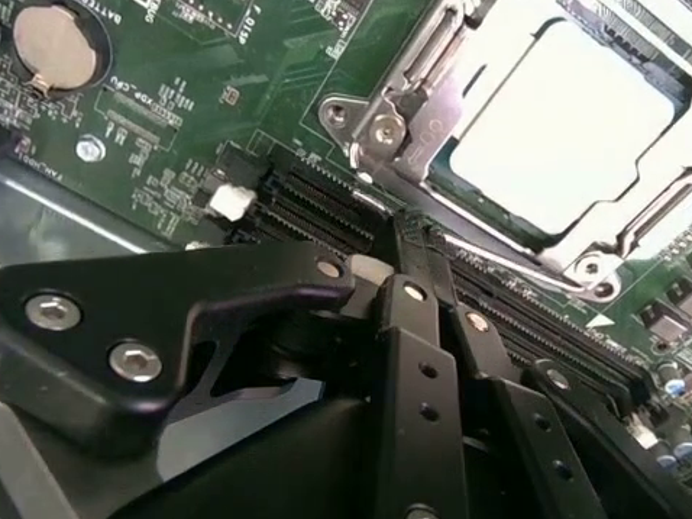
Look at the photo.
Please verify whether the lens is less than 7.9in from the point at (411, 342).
yes
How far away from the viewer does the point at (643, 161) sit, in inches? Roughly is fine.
about 6in
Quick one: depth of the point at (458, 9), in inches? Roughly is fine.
about 5in
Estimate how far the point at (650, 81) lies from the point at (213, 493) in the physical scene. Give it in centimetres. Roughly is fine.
about 13cm
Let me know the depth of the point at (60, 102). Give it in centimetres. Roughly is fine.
about 16cm
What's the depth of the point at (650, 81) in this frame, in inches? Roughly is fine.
about 5in
